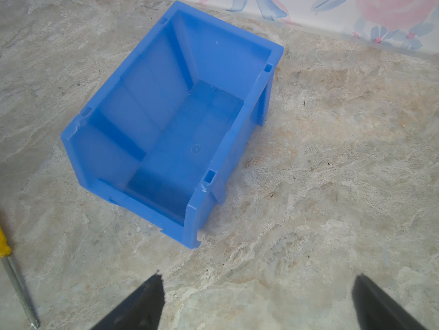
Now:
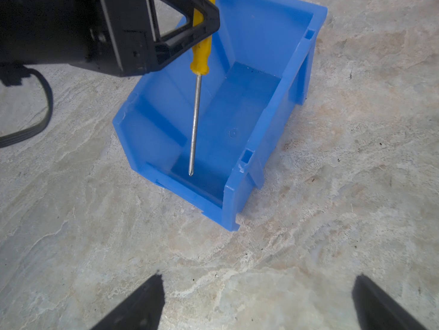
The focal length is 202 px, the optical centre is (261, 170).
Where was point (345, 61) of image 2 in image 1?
[300, 89]
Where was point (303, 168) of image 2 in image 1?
[263, 185]
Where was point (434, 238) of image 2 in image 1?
[370, 245]
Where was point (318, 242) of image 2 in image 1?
[276, 254]
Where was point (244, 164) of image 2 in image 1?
[207, 184]
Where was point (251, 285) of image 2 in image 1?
[211, 302]
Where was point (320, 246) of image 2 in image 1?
[278, 258]
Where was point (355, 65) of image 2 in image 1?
[308, 94]
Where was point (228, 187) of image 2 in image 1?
[190, 206]
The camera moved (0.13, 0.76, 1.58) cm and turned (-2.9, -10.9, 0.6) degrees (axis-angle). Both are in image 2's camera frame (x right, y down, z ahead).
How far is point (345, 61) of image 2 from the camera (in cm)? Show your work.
In image 1: (300, 89)
Lens distortion: small, but non-square pixels can throw off triangulation
Estimated depth ≈ 32.1 cm
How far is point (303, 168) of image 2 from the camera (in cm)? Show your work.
In image 1: (263, 185)
Lens distortion: small
With the camera's turn undone = (263, 185) rotated by (2.9, 10.9, -0.6) degrees = (302, 175)
Disparity in y = 175 - 168 = 7 px, too small to triangulate
Estimated depth ≈ 28.4 cm
